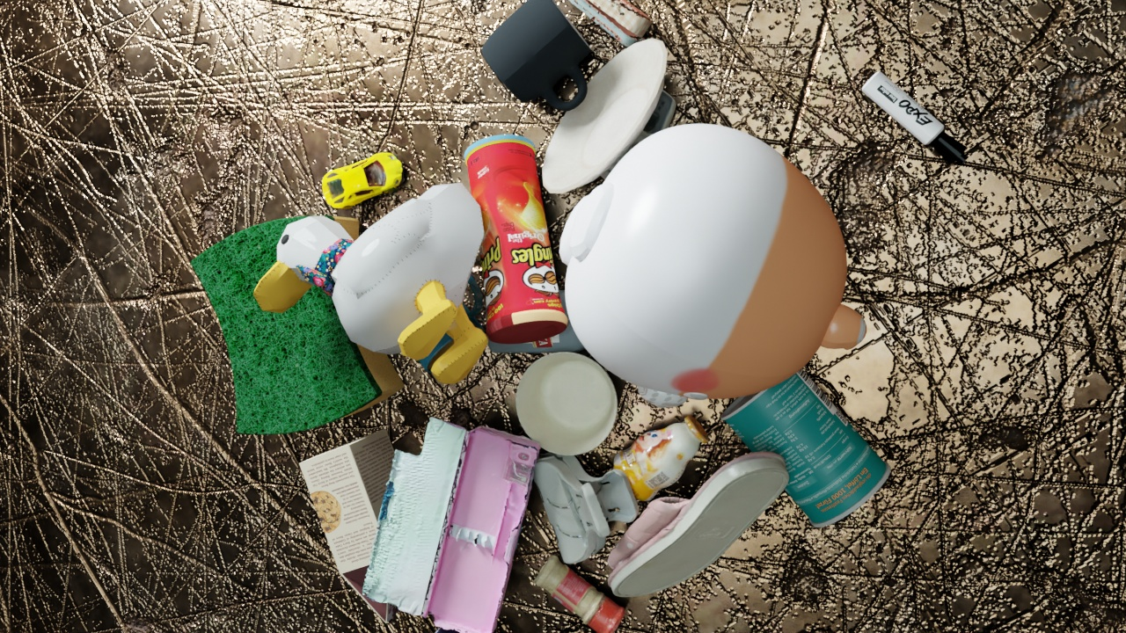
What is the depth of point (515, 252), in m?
0.835
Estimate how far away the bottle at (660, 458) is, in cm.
89.3
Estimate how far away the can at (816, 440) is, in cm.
83.6
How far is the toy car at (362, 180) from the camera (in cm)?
97.8
